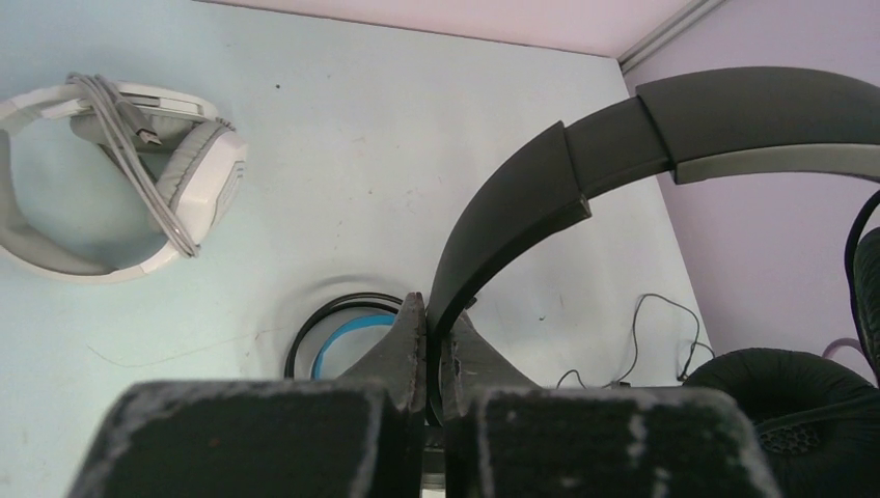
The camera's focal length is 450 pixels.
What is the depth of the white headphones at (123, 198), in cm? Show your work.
Physical span ≈ 16.7 cm
Edge pixels: (123, 82), (123, 280)
Apparent span = 280 - 82 = 198 px
Depth = focal length * physical span / apparent span = 450 * 16.7 / 198 = 38.0 cm
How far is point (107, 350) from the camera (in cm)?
39.5
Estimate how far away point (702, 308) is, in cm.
85.3
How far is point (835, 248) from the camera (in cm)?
66.6
